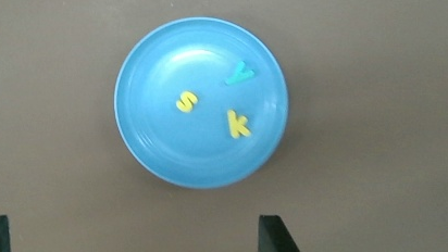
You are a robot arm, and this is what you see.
Operator: Are the gripper fingertips closer than 5.7 in to the blue plate near (149, 126)? (Y/N)
Robot: N
